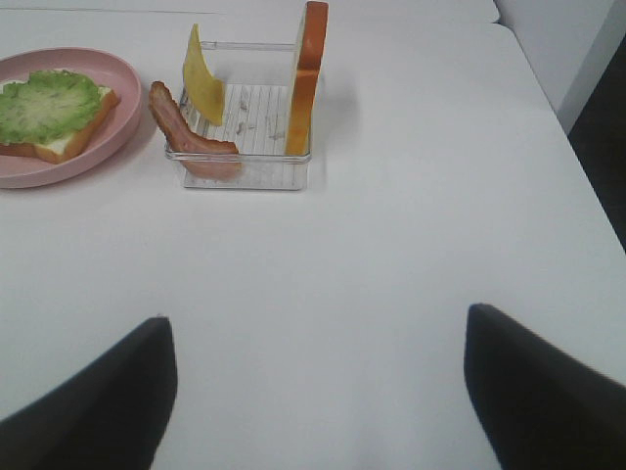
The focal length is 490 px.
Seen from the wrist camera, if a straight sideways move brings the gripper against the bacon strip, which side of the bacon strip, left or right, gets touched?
Right
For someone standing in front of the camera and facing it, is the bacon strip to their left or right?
Right
